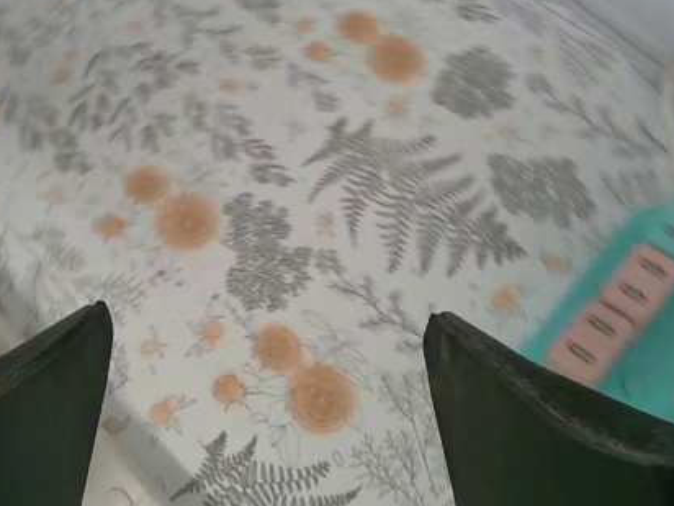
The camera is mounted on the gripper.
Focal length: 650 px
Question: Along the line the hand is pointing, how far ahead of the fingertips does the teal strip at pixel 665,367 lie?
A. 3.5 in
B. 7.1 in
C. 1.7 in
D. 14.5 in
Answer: A

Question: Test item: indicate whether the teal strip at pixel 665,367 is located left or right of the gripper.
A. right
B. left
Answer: A

